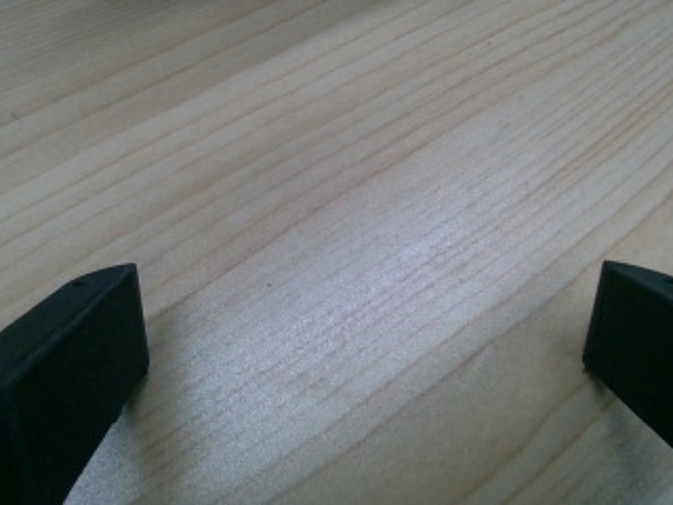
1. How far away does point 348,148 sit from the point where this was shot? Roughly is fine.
about 16 centimetres
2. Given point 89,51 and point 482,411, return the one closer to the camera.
point 482,411
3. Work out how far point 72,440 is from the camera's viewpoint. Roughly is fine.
about 7 centimetres
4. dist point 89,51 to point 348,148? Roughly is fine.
about 12 centimetres
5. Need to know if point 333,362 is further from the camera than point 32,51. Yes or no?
no
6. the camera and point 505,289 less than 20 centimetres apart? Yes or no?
yes
